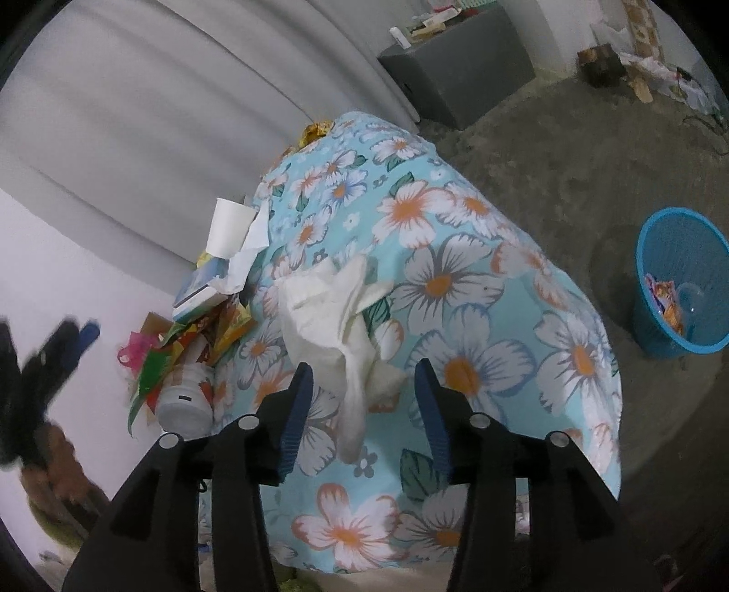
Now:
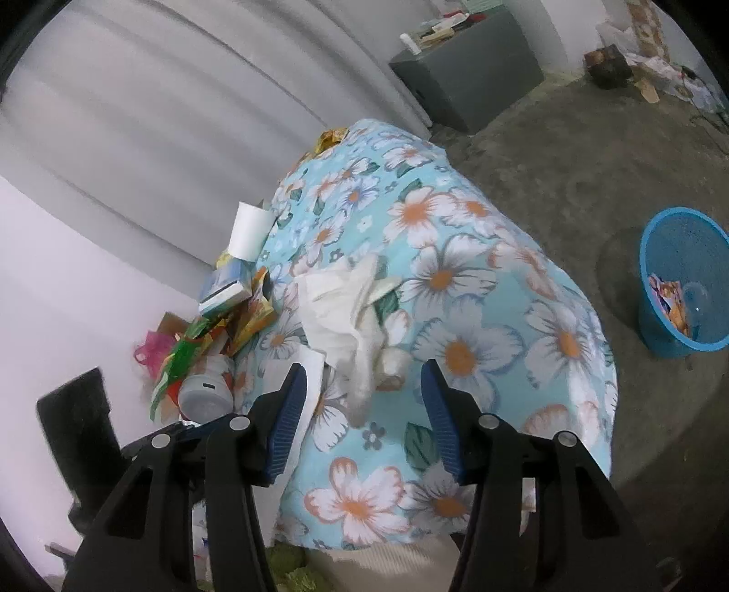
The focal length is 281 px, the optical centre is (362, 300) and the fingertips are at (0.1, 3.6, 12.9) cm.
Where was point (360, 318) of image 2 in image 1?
[348, 329]
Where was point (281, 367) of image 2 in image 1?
[263, 378]
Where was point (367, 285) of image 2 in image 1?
[355, 291]
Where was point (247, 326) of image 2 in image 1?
[225, 334]
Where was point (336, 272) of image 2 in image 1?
[320, 275]
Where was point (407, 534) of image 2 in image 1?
[404, 561]
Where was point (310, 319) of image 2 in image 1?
[291, 329]
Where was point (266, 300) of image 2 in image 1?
[243, 307]
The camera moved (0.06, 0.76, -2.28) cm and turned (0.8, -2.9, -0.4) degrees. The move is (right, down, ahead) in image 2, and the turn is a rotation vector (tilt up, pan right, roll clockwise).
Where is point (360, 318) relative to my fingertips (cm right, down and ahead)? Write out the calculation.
Match in image 1: (348, 329)
Lens distortion: small
Without the rotation = (348, 329) rotated by (-0.8, 2.9, 0.4) degrees = (362, 333)
Shift in y = 333 - 318 = 15 px
Pixels from centre = 333 - 300 = 33 px
Depth = (focal length * move down - pixels from centre * move ahead) / shift = (281 * 0.76 - 33 * (-2.28)) / 15 = (213.56 - (-75.24)) / 15 = 288.8 / 15 = 19.3 cm
Right of the camera = (x - centre x) * depth / focal length = (360 - 362) * 19.3 / 281 = -0.1 cm
Down from the camera = (y - centre y) * depth / focal length = (318 - 300) * 19.3 / 281 = 1.2 cm
Offset = (right, down, depth) - fingertips = (-0.1, 1.2, 19.3) - (0.1, 3.6, 12.9) = (-0.2, -2.4, 6.4) cm
If I closed now, would that point be between the fingertips? no
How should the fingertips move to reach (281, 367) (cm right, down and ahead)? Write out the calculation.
Match in image 1: (263, 378)
Lens distortion: too large to triangulate
Depth ≈ 24.9 cm
Right of the camera ≈ -7.5 cm
Down from the camera ≈ 6.2 cm
Offset = (right, down, depth) - fingertips = (-7.5, 6.2, 24.9) - (0.1, 3.6, 12.9) = (-7.6, 2.6, 12.0) cm
If I closed now, would that point be between the fingertips? no
